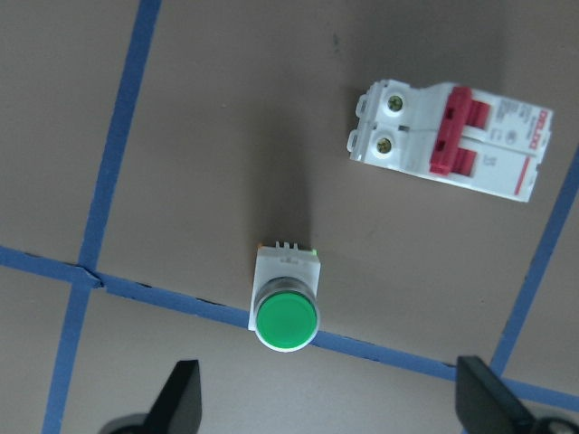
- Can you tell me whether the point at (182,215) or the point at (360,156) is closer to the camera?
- the point at (360,156)
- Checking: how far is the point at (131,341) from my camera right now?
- 227 mm
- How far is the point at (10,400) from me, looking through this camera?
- 228 mm
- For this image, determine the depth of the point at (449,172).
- 152 mm
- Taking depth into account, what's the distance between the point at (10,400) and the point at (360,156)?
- 229 mm
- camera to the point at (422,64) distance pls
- 212 mm
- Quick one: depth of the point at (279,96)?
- 210 mm
